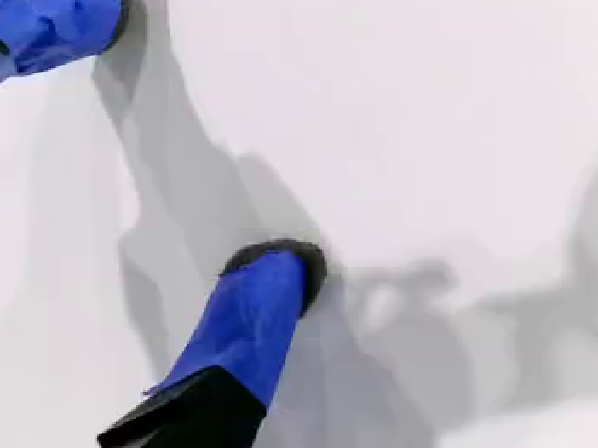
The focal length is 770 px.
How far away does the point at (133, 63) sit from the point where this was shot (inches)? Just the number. 6.0
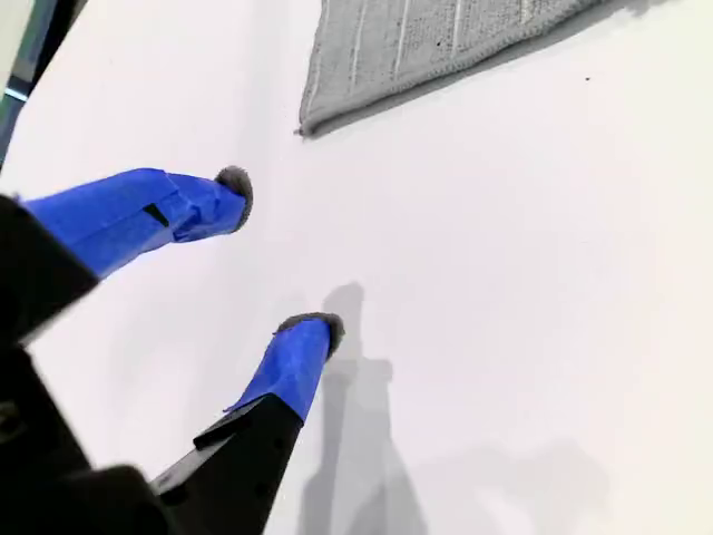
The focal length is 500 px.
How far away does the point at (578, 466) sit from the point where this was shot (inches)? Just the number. 4.6
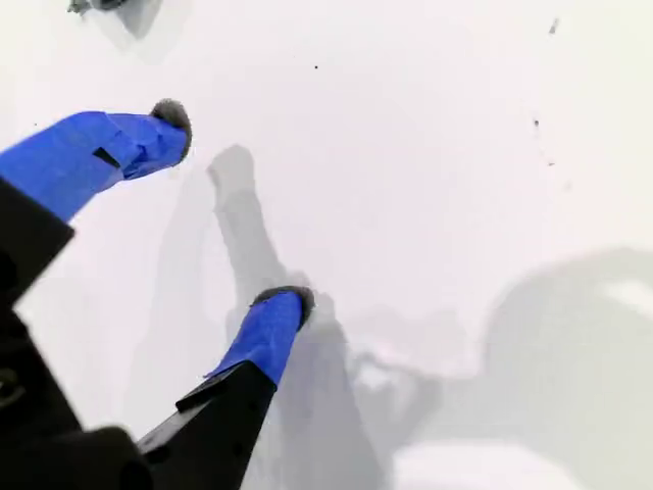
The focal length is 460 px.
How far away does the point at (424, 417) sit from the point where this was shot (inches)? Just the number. 5.6
